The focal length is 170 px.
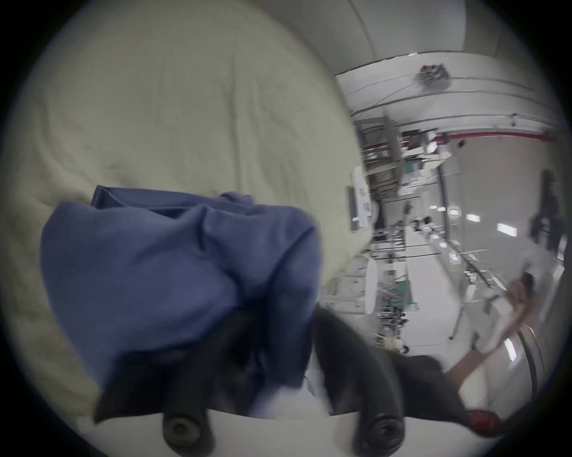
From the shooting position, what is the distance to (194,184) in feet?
0.427

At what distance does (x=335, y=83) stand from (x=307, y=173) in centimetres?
88.5

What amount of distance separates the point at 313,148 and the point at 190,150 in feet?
0.879

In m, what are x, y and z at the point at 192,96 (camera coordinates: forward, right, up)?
(0.118, -0.095, 0.133)

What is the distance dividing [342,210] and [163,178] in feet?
1.409

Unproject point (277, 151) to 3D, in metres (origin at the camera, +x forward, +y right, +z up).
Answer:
(0.228, -0.013, 0.112)

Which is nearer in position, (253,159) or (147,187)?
(147,187)

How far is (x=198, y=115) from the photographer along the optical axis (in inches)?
5.01

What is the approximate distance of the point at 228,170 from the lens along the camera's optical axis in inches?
6.30

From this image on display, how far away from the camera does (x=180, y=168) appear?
119 mm

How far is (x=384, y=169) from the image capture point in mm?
1410

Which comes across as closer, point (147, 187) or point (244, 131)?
point (147, 187)

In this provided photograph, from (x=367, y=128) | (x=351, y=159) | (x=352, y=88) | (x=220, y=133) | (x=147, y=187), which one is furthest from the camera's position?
(x=367, y=128)

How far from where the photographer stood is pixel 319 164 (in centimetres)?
34.6

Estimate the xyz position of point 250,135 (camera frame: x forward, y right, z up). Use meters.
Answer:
(0.185, -0.044, 0.116)

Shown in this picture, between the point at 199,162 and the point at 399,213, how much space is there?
4.962 m

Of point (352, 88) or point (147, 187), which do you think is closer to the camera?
point (147, 187)

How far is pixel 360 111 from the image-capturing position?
1719 mm

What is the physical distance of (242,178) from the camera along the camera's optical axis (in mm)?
175

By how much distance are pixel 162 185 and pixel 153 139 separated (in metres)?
0.042

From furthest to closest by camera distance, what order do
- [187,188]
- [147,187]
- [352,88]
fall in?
[352,88] > [187,188] > [147,187]

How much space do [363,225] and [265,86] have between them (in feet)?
1.921

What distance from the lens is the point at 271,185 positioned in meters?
0.215
